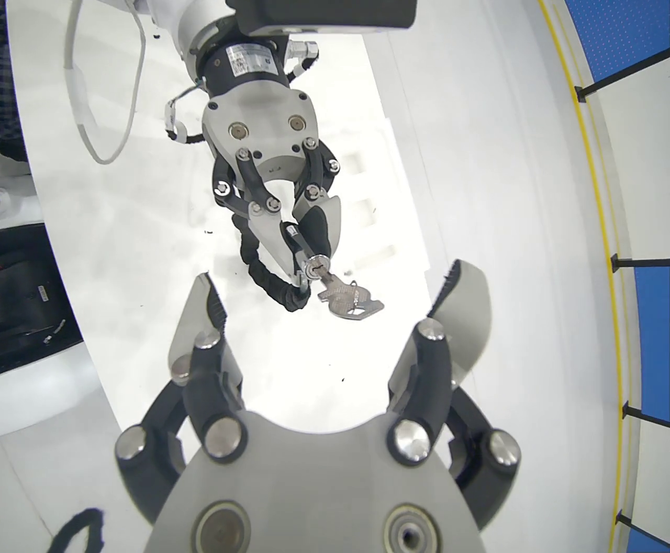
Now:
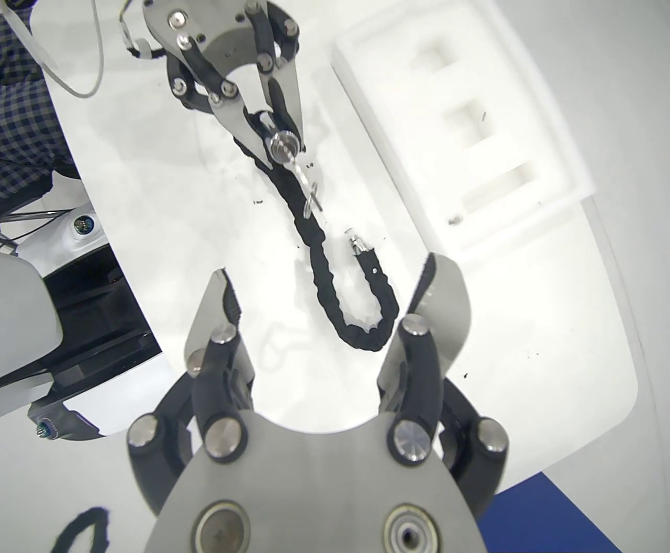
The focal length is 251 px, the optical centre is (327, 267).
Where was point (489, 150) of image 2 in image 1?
[374, 231]
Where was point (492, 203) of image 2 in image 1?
[372, 265]
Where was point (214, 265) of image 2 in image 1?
[157, 278]
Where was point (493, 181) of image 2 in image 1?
[374, 252]
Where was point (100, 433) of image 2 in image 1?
out of view
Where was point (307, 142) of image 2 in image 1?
hidden
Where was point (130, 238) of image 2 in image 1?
[75, 240]
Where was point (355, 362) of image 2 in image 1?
[265, 367]
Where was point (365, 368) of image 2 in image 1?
[272, 372]
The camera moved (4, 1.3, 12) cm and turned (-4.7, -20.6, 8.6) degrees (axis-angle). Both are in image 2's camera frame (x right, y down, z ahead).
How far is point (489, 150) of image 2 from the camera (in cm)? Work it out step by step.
In image 1: (374, 231)
Lens distortion: too large to triangulate
Depth ≈ 29.0 cm
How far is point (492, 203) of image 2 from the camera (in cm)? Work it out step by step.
In image 1: (372, 265)
Lens distortion: too large to triangulate
Depth ≈ 29.3 cm
